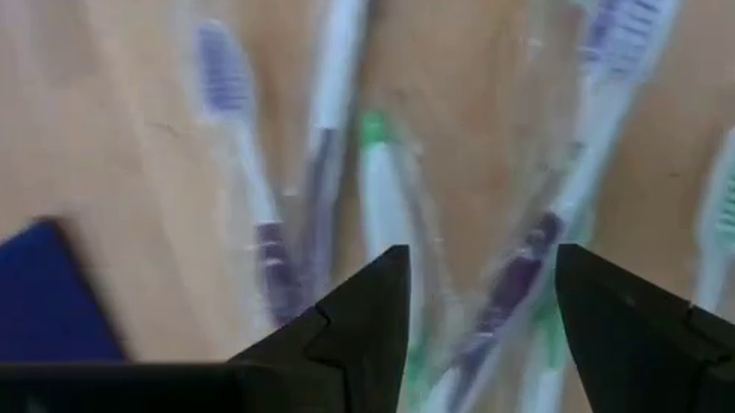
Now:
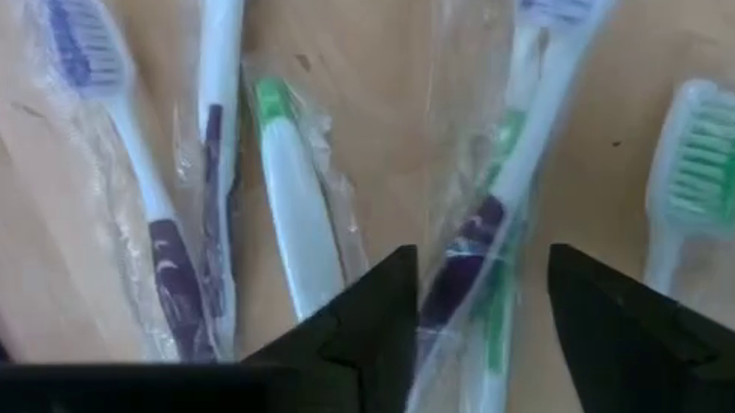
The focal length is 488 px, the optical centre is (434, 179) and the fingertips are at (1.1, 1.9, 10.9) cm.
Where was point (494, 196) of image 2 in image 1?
[552, 213]
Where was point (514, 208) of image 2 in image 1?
[570, 224]
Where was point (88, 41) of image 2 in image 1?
[229, 74]
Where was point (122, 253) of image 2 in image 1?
[238, 253]
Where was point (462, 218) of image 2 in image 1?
[523, 232]
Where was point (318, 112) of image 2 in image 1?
[412, 139]
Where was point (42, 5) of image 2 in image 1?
[199, 44]
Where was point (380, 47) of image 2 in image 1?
[468, 86]
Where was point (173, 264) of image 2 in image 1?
[280, 263]
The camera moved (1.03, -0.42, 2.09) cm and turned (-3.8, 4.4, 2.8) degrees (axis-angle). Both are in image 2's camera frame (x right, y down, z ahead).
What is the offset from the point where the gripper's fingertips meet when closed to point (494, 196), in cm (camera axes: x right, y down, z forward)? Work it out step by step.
Same point in image 1: (552, 213)
Lens distortion: small
Without the rotation = (552, 213) rotated by (3.8, -4.4, -2.8) degrees = (513, 176)
Parallax in y = 176 - 196 = -20 px
Pixels from centre = 176 - 179 = -3 px
Depth = (focal length * move down - pixels from centre * move ahead) / parallax = (488 * (-0.42) - (-3) * 2.09) / (-20) = (-204.96 - (-6.27)) / (-20) = -198.69 / (-20) = 9.9 cm
Right of the camera = (x - centre x) * depth / focal length = (494 - 434) * 9.9 / 488 = 1.2 cm
Down from the camera = (y - centre y) * depth / focal length = (196 - 179) * 9.9 / 488 = 0.3 cm
From the fingertips = (right, down, depth) - fingertips = (1.2, 0.3, 9.9) - (1.1, 1.9, 10.9) = (0.1, -1.6, -1.0) cm
Is that point where the fingertips would close? maybe
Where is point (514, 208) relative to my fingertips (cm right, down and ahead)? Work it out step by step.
Same point in image 1: (570, 224)
Lens distortion: small
Without the rotation = (570, 224) rotated by (3.8, -4.4, -2.8) degrees = (531, 185)
Parallax in y = 185 - 208 = -23 px
Pixels from centre = 185 - 179 = 6 px
Depth = (focal length * move down - pixels from centre * move ahead) / parallax = (488 * (-0.42) - 6 * 2.09) / (-23) = (-204.96 - 12.54) / (-23) = -217.5 / (-23) = 9.5 cm
Right of the camera = (x - centre x) * depth / focal length = (514 - 434) * 9.5 / 488 = 1.6 cm
Down from the camera = (y - centre y) * depth / focal length = (208 - 179) * 9.5 / 488 = 0.6 cm
From the fingertips = (right, down, depth) - fingertips = (1.6, 0.6, 9.5) - (1.1, 1.9, 10.9) = (0.5, -1.3, -1.4) cm
Is that point where the fingertips would close? maybe
